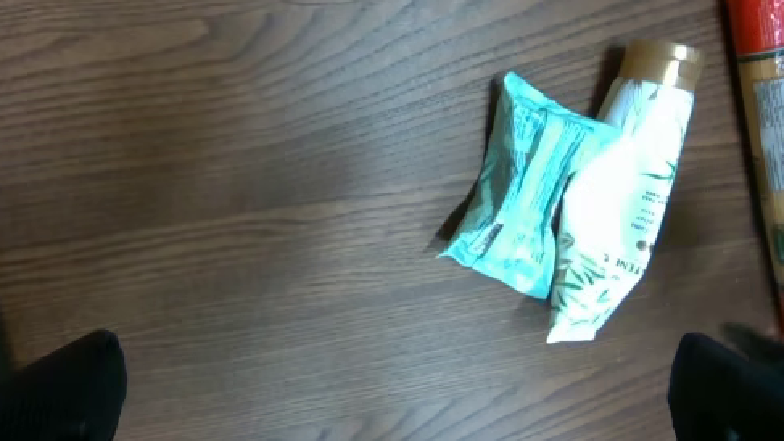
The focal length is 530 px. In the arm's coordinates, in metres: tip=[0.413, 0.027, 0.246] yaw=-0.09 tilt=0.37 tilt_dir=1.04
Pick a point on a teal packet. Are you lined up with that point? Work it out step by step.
Teal packet: pixel (546, 139)
Spot straight below the gripper: (324, 180)
Gap right in the image ≈ 0.135 m
Gap up in the image ≈ 0.030 m
Image right, in the arm's axes = (cos(yaw), sin(yaw)) = (cos(-0.09), sin(-0.09)) = (0.996, -0.090)
Image up, in the arm's axes = (-sin(yaw), cos(yaw)) = (0.090, 0.996)
Move = gap right × image right + gap up × image up = 0.135 × (0.996, -0.090) + 0.030 × (0.090, 0.996) = (0.137, 0.018) m
Goal = tip + move = (0.413, 0.027) + (0.137, 0.018) = (0.550, 0.045) m
Length of the move = √(0.137² + 0.018²) = 0.138 m
Lined up (within 0.02 m)? 0.138 ≥ 0.02, so no
